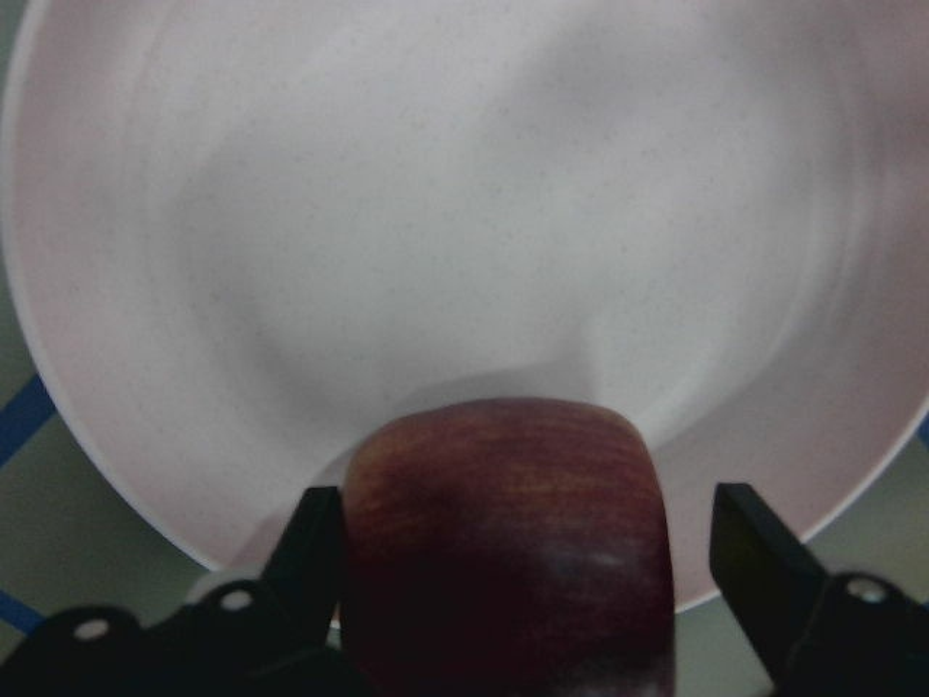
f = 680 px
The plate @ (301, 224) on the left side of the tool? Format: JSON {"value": true}
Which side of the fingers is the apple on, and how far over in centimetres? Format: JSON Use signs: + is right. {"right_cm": -0.5}
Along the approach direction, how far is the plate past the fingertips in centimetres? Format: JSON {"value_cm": 0.7}
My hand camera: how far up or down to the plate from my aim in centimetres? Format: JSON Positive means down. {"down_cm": -6.6}
